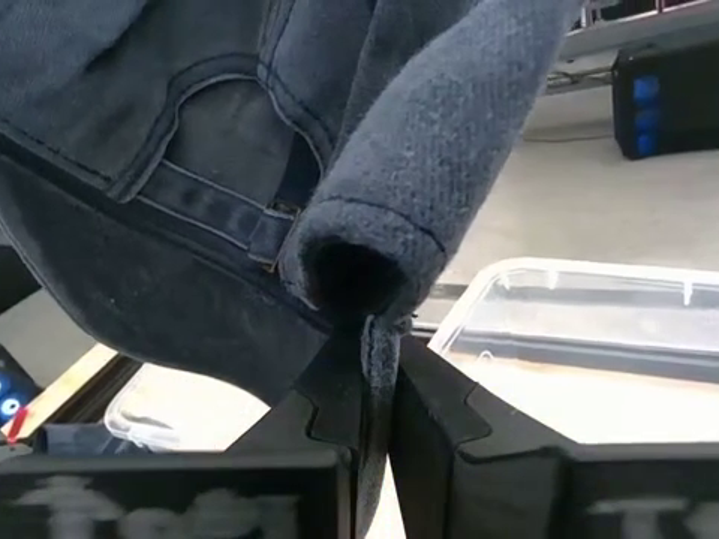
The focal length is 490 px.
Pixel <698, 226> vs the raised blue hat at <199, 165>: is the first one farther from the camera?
Yes.

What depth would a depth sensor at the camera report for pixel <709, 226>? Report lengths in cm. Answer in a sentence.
The depth is 188.9cm.

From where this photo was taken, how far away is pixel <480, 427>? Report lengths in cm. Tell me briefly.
6.4cm from the camera.

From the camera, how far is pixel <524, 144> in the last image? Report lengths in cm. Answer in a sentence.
The depth is 297.0cm.

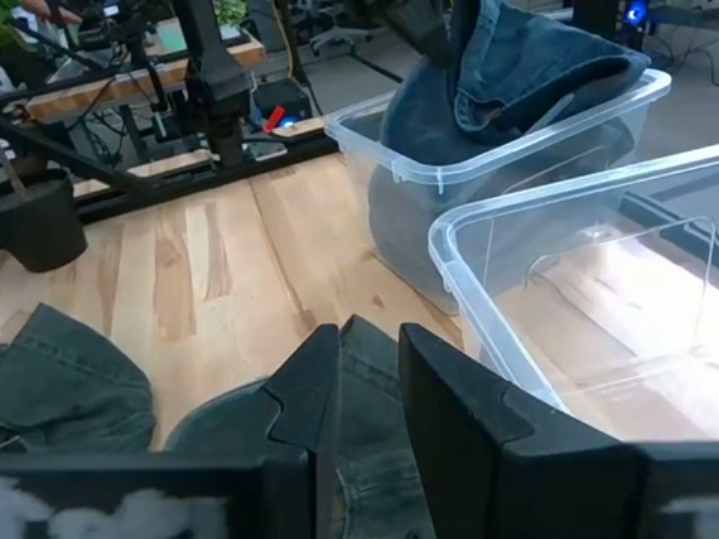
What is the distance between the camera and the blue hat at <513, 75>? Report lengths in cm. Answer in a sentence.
It's 44.4cm away.

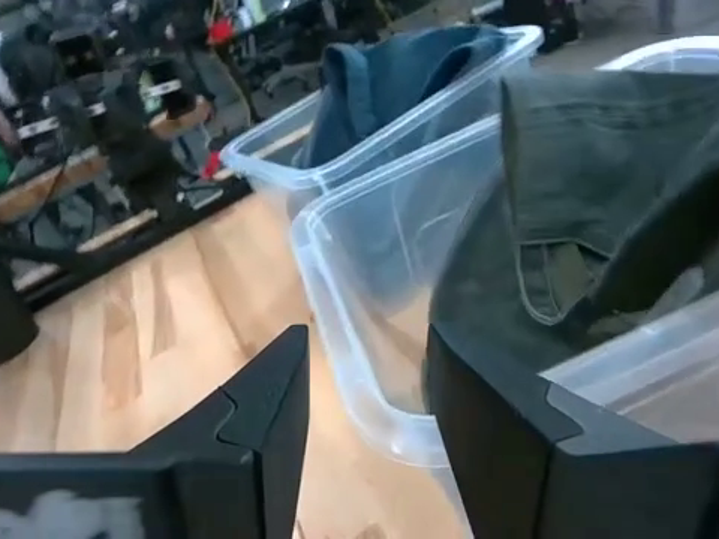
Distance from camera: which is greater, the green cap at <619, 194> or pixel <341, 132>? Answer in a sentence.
Pixel <341, 132> is further away.

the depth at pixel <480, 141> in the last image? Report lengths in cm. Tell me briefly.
28.5cm, roughly.

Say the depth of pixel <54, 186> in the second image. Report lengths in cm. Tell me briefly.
Estimated at 57.5cm.

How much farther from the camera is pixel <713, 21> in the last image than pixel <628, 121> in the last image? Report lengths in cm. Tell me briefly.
Looks like 252.7cm.

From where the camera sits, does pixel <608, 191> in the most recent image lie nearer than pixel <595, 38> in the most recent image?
Yes.

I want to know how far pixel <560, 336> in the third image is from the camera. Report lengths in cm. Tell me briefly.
23.9cm, roughly.

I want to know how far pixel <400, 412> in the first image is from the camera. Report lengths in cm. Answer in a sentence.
It's 8.4cm away.

